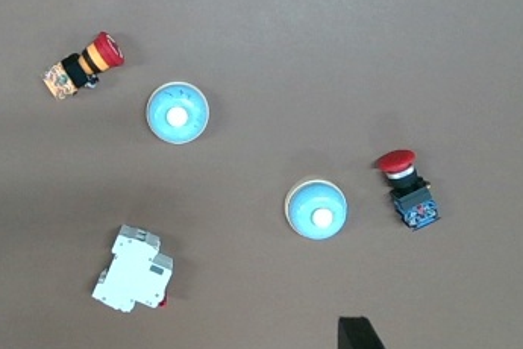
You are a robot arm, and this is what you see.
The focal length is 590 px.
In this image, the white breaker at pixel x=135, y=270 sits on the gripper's left.
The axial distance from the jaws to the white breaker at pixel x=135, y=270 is 418 mm.
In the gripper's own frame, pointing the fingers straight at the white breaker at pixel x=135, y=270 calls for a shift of 54 mm to the left and 146 mm down.
